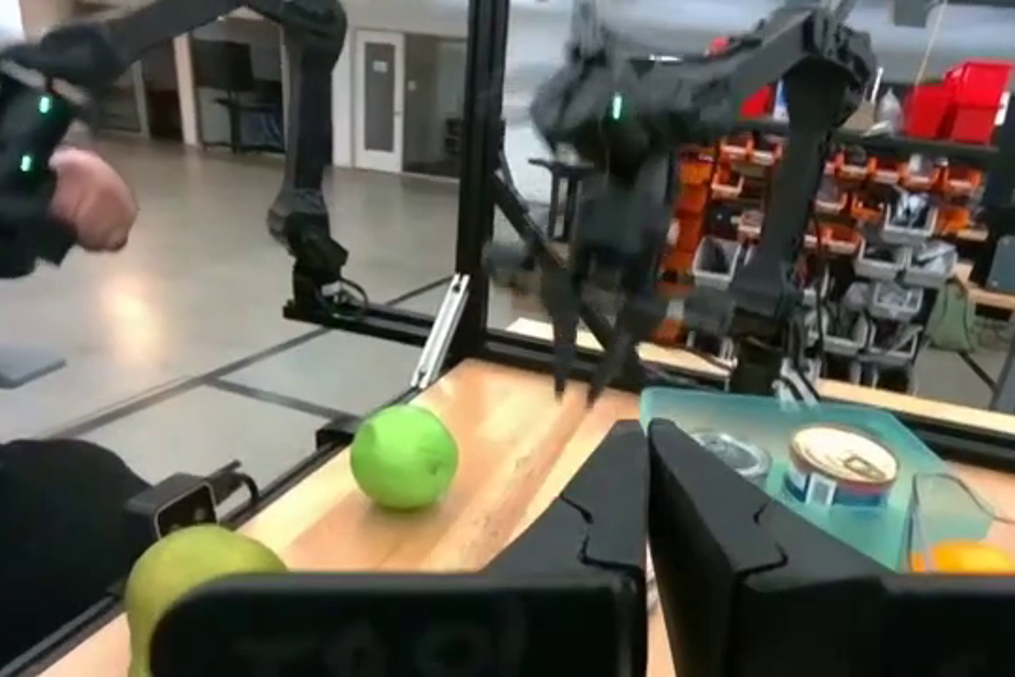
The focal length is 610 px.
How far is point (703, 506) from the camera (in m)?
0.072
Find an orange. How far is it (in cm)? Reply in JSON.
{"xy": [961, 555], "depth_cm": 38.2}
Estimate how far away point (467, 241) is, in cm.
74.5
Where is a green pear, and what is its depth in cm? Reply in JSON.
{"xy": [405, 448], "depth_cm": 45.7}
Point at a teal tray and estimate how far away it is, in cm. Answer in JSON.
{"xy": [749, 416], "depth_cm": 61.4}
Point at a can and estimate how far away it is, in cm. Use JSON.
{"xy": [844, 467], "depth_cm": 47.6}
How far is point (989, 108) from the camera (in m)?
1.819
